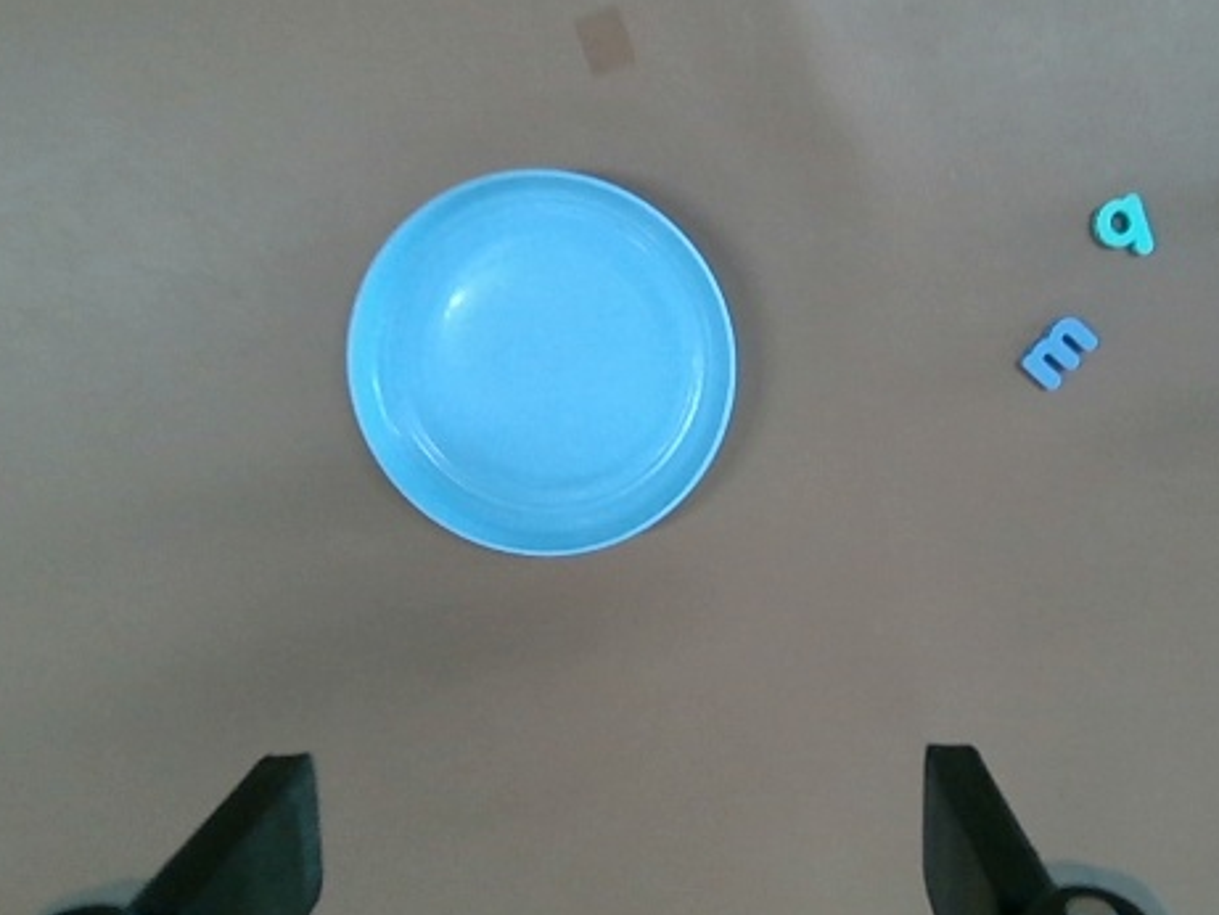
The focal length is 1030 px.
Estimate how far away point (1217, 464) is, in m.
0.55
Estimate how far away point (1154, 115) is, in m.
0.52
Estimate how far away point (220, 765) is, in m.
0.59
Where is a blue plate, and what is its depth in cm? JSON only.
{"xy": [538, 358], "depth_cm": 53.9}
